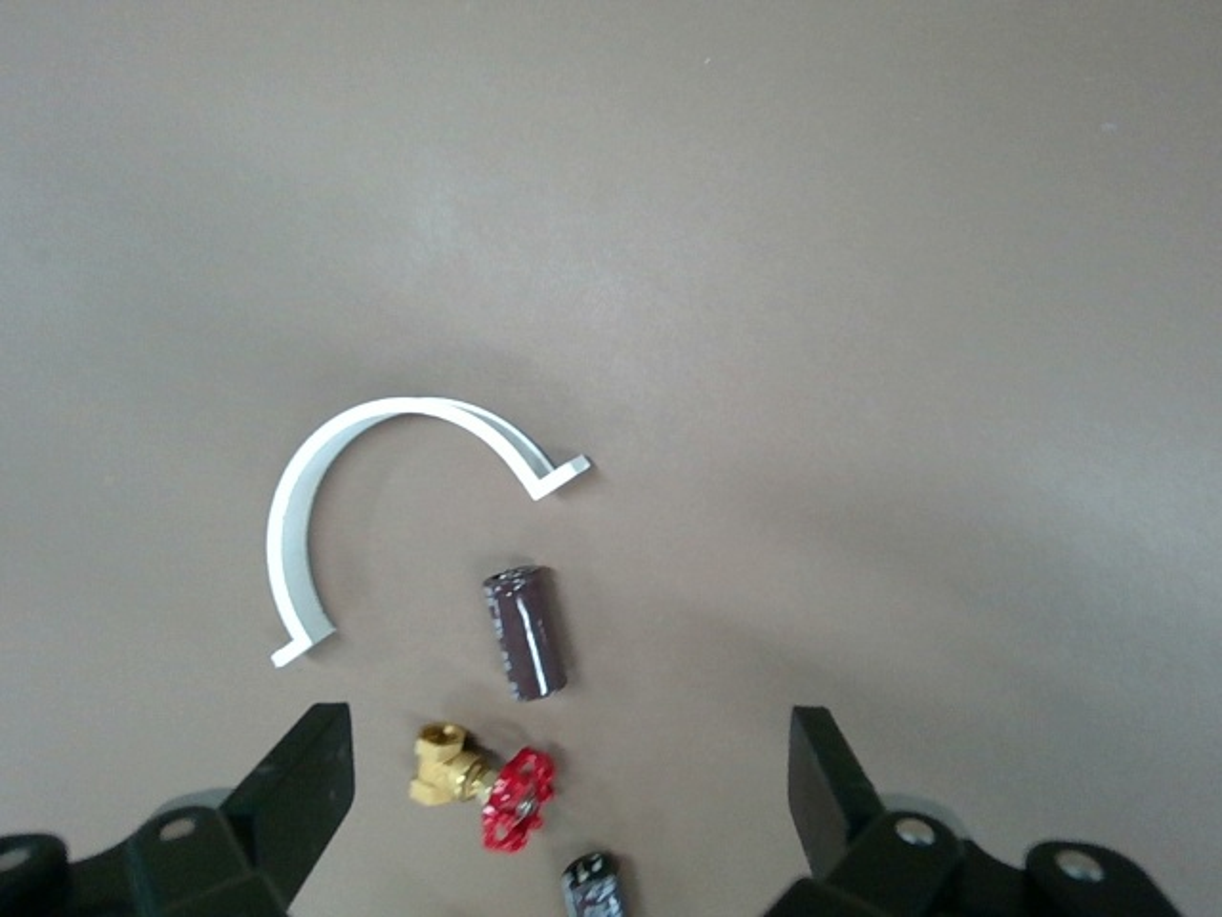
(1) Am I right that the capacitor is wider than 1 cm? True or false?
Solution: true
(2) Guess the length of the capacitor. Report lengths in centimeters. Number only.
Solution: 6.4
